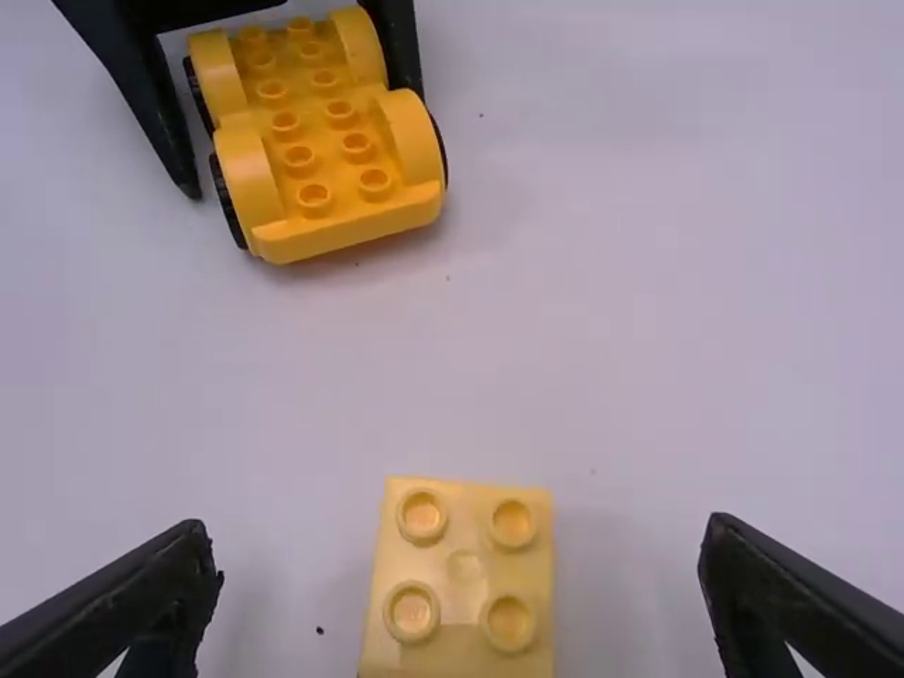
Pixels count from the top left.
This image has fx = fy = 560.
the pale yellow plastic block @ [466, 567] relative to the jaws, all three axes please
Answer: 0.002 m right / 0.005 m down / 0.000 m forward
